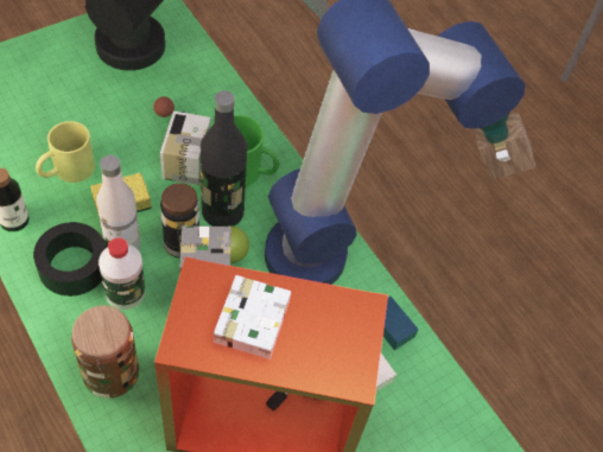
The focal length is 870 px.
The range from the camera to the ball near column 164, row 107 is 1.63 meters.
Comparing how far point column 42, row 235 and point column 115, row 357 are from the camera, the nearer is point column 115, row 357.
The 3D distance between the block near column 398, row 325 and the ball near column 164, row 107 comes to 0.60 meters.
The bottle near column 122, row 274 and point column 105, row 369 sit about 0.16 meters from each other.
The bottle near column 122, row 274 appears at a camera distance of 1.35 meters.
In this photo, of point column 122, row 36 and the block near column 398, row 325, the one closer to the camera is the block near column 398, row 325.
